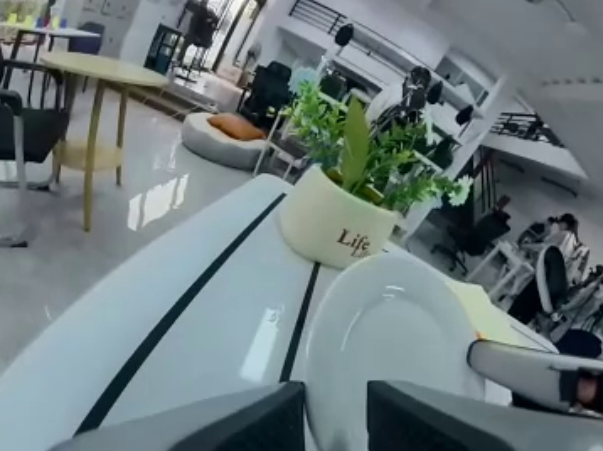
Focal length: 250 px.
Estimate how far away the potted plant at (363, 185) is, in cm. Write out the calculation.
Real size: about 14.5 cm
Endpoints: (333, 265), (384, 132)
Apparent size = sqrt((384 - 333)^2 + (265 - 132)^2) = 142 px
Depth = focal length * real size / apparent size = 250 * 14.5 / 142 = 25.5 cm
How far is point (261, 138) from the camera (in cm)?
251.3
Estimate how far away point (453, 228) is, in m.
3.668
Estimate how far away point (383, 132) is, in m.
0.241
